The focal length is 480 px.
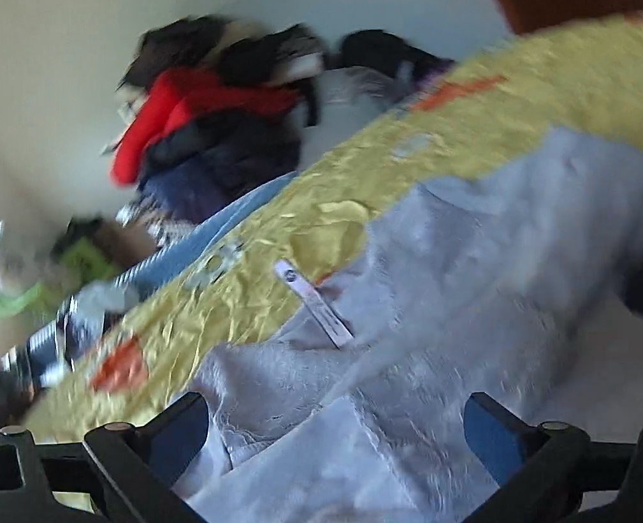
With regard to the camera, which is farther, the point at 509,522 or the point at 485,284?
the point at 485,284

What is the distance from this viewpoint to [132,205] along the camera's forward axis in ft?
5.204

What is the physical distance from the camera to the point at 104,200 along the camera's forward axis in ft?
8.028

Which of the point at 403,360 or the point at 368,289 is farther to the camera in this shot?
the point at 368,289

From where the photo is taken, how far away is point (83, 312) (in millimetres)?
746

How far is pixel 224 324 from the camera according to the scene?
0.454 metres

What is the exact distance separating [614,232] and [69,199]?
9.139 ft

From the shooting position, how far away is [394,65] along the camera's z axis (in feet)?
5.672

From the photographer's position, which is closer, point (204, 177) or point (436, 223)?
point (436, 223)

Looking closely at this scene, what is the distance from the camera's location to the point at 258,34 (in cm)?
183.9

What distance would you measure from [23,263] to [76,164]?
28.78 inches

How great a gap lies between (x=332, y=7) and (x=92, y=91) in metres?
1.268

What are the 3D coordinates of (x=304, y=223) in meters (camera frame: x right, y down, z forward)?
(-0.020, -0.044, 0.555)

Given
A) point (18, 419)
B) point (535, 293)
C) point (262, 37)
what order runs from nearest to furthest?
point (535, 293) → point (18, 419) → point (262, 37)

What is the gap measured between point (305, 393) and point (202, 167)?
51.08 inches

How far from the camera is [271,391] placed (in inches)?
11.92

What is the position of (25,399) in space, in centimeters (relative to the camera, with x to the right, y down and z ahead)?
(-48.6, 21.8, 64.8)

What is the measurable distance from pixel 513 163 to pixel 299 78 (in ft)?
4.748

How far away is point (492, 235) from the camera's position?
0.301m

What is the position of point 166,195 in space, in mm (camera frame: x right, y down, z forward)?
(-507, -218, 1493)

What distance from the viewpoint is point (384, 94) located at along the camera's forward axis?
163.0cm

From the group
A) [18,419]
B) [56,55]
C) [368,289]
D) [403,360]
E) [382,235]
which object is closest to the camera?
[403,360]

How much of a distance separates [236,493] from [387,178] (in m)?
0.384
